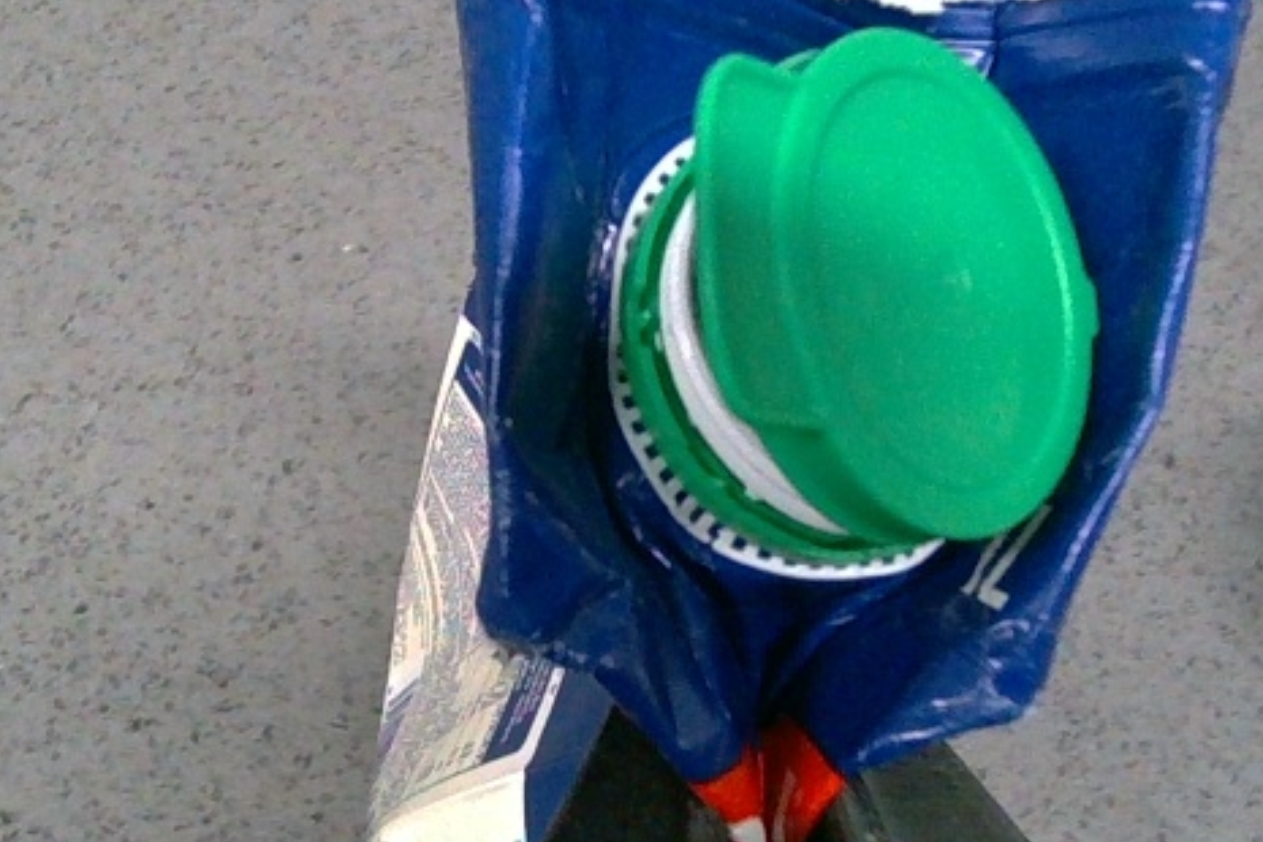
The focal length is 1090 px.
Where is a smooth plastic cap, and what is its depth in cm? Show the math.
Location: (892, 281)
Edges: (845, 40), (940, 536)
Apparent size = √((940 − 845)² + (536 − 40)²) = 505 px
Physical size ≈ 3.0 cm
Depth = focal length × physical size / apparent size = 1090 × 3.0 / 505 = 6.5 cm
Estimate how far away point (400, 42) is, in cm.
35.0
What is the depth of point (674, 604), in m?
0.074
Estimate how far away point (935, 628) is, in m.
0.072
